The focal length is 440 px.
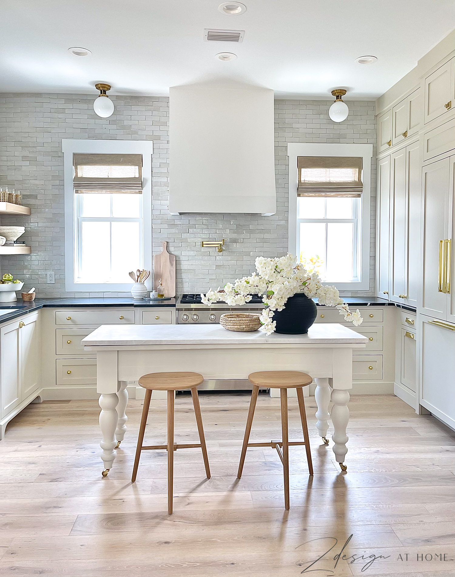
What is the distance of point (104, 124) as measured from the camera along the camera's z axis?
471 cm

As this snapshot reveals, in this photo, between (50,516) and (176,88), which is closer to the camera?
(50,516)

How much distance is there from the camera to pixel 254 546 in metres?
2.06

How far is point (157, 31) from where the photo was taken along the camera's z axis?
3.33 meters

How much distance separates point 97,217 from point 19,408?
2.13m

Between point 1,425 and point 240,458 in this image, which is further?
point 1,425

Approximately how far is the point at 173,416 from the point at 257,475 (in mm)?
793

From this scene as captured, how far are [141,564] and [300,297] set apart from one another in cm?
158

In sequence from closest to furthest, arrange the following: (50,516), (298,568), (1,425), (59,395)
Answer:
(298,568) < (50,516) < (1,425) < (59,395)

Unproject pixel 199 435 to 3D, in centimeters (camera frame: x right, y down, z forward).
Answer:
(-16, 87, 263)

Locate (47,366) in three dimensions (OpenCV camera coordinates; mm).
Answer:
(-1711, 741, 4215)

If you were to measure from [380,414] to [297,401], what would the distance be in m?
0.80

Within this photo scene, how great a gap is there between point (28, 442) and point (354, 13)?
3.85 m

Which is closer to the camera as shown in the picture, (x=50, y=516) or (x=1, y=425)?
(x=50, y=516)

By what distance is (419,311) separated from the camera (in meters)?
3.79

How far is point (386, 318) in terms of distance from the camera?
14.4 ft

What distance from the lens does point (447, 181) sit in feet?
10.8

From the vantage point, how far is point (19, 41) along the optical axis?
3484 mm

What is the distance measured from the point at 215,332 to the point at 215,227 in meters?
2.25

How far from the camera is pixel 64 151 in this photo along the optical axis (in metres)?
4.68

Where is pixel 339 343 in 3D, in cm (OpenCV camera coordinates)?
(67, 33, 266)

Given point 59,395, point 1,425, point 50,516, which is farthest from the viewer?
point 59,395

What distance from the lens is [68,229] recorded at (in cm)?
471
